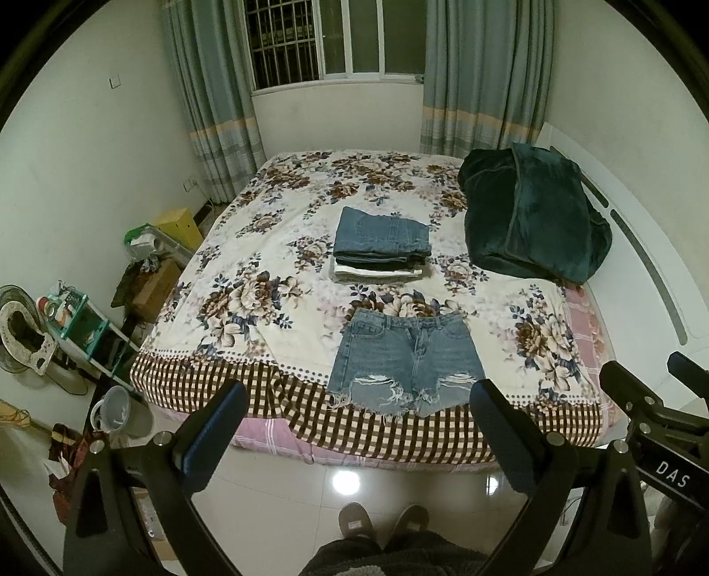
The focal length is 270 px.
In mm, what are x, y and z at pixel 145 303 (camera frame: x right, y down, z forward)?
(-1506, -14, 1532)

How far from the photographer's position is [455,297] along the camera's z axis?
3.407ft

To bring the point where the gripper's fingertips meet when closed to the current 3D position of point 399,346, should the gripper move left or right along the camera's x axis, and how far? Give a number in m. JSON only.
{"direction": "right", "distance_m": 0.148}

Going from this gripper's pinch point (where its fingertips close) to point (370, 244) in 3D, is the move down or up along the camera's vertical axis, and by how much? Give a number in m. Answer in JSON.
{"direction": "up", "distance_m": 0.243}

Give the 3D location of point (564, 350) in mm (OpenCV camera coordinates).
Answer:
(843, 182, 861)

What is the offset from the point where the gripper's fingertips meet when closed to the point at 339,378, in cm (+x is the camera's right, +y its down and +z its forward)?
(-5.2, 19.8, 72.1)

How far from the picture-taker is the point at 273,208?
1.475 metres

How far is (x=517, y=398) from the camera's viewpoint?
77.5 centimetres

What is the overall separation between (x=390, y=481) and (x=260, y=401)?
0.769 metres

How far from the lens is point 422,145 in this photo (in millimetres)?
1870

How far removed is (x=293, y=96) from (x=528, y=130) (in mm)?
1917

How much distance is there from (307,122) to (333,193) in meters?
1.029

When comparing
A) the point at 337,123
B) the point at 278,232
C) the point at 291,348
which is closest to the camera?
the point at 291,348

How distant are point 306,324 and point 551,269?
3.467ft

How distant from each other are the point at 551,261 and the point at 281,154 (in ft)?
6.915

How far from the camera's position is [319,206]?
144.3 centimetres

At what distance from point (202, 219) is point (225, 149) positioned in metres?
0.797

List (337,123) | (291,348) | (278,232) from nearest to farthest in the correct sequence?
(291,348) → (278,232) → (337,123)

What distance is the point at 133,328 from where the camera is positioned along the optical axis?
1698mm

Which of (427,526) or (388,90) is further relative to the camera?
(388,90)

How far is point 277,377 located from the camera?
33.75 inches

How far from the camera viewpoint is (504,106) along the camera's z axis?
55.18 inches

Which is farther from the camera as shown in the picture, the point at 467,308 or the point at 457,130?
the point at 457,130

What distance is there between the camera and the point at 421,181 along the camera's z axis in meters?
1.542

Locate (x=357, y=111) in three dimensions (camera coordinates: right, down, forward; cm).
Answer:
(1.0, -155.2, 179.2)

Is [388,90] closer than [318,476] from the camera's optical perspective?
No

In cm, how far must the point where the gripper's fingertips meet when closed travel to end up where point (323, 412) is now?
72.5
